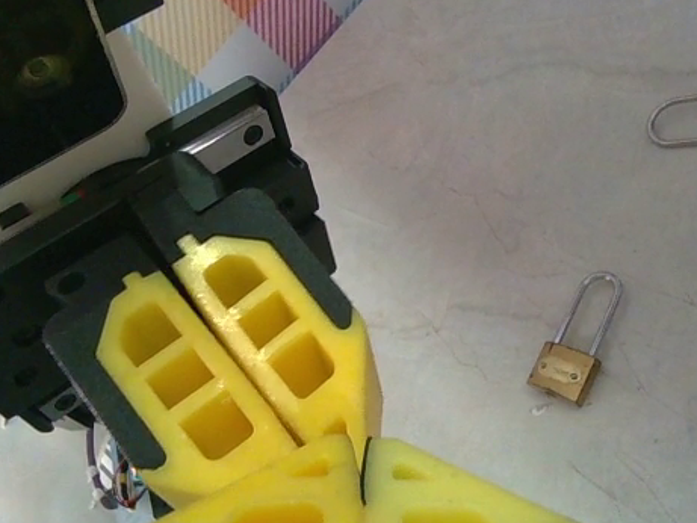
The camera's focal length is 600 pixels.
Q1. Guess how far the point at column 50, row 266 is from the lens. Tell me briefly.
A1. Somewhere near 13.1 cm.

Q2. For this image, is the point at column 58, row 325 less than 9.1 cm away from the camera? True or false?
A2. false

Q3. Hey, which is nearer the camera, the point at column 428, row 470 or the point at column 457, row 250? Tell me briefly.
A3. That's the point at column 428, row 470.

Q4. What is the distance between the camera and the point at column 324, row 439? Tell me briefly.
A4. The depth is 8.9 cm.

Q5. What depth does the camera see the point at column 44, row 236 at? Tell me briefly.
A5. I'd estimate 13.0 cm.

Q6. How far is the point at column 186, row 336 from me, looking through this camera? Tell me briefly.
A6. Roughly 11.7 cm from the viewpoint.

